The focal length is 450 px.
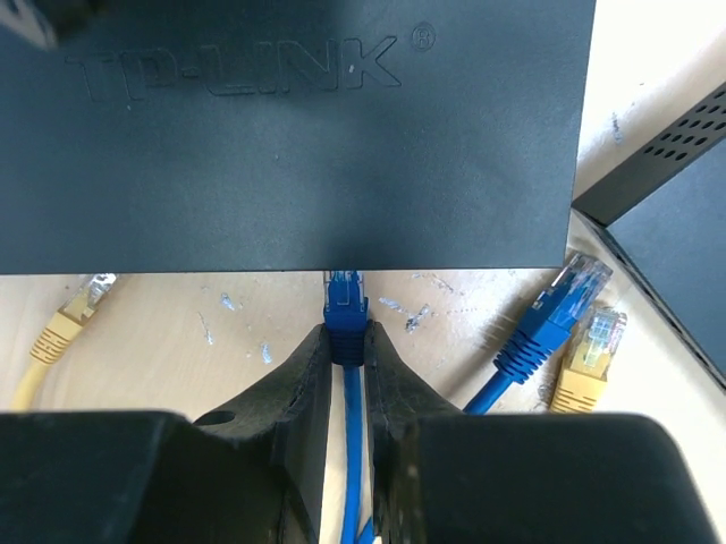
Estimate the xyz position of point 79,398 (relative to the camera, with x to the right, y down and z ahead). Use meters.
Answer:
(-0.109, 0.047, 0.170)

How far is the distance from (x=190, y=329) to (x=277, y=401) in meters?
0.09

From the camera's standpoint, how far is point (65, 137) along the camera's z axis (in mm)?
108

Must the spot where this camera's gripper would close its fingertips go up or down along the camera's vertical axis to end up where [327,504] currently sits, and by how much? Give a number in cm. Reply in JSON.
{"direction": "down", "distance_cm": 7.3}

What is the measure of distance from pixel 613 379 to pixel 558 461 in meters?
0.14

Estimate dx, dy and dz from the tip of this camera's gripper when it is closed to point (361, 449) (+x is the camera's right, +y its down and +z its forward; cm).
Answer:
(0.4, 4.3, 1.2)

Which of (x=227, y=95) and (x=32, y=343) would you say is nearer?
(x=227, y=95)

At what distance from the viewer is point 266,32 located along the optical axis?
9.7 centimetres

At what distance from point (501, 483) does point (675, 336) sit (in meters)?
0.14

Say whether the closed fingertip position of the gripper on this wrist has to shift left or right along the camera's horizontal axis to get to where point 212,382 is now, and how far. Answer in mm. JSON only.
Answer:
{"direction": "left", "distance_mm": 50}

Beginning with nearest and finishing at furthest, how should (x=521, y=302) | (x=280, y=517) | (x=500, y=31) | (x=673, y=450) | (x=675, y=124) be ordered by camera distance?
1. (x=673, y=450)
2. (x=280, y=517)
3. (x=500, y=31)
4. (x=675, y=124)
5. (x=521, y=302)

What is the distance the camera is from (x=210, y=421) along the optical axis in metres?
0.07

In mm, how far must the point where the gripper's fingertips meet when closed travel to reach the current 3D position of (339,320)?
13

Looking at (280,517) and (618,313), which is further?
(618,313)

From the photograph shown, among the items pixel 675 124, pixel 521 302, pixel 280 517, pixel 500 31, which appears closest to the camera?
pixel 280 517

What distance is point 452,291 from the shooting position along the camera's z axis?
0.14m

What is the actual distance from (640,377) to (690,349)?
1.8 cm

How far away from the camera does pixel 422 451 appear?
0.03 meters

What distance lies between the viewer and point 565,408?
0.481 ft

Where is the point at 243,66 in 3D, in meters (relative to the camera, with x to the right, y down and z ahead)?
(-0.027, -0.047, 0.100)

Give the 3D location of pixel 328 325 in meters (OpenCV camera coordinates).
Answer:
(-0.011, 0.016, 0.139)

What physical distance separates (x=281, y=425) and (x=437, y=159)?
6.9 cm

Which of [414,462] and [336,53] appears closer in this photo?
[414,462]

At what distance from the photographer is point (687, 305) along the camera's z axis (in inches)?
4.47

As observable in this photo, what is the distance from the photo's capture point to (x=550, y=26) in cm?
9.3

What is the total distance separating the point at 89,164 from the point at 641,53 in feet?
0.47

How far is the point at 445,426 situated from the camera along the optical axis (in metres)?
0.03
